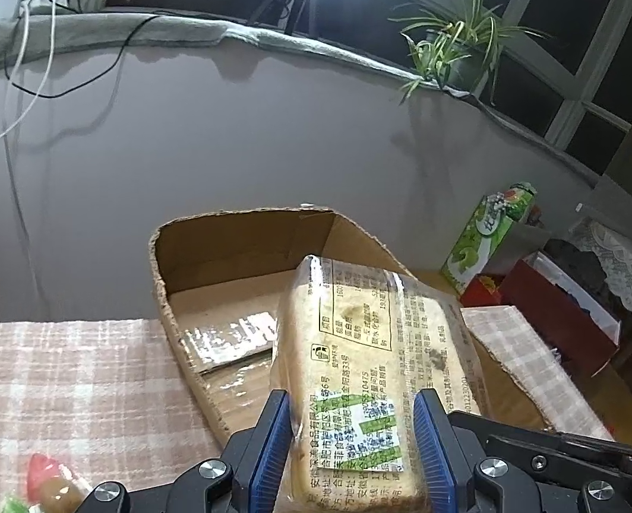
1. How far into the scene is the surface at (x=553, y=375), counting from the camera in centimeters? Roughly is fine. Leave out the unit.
31
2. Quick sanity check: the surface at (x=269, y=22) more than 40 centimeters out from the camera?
yes
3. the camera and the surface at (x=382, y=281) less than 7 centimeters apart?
no
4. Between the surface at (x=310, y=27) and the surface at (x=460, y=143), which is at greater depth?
surface at (x=460, y=143)
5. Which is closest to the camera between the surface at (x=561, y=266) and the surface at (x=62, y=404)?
surface at (x=62, y=404)
